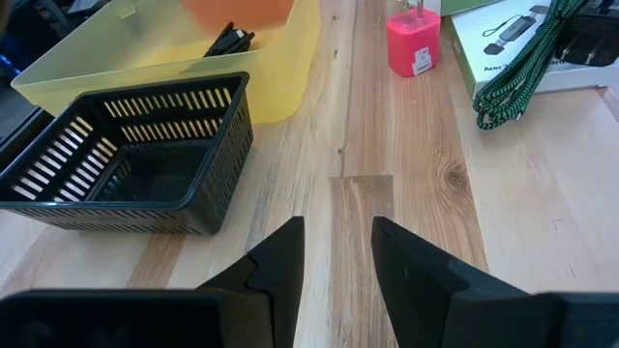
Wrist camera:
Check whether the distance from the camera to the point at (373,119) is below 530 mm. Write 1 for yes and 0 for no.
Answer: 1
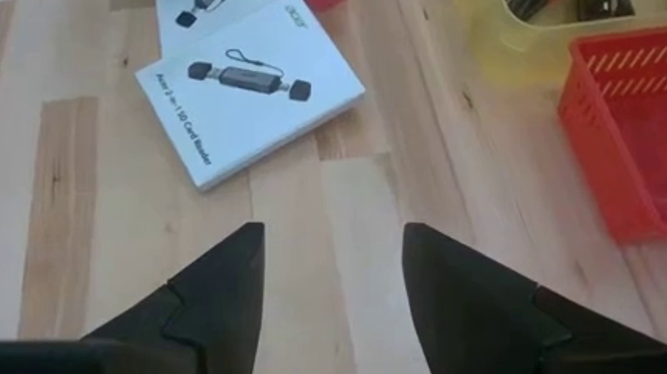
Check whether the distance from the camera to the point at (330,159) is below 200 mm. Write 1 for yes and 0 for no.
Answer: 0
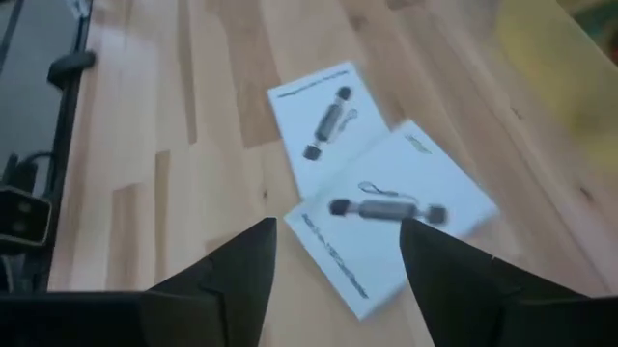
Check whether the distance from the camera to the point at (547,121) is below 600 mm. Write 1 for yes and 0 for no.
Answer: 1
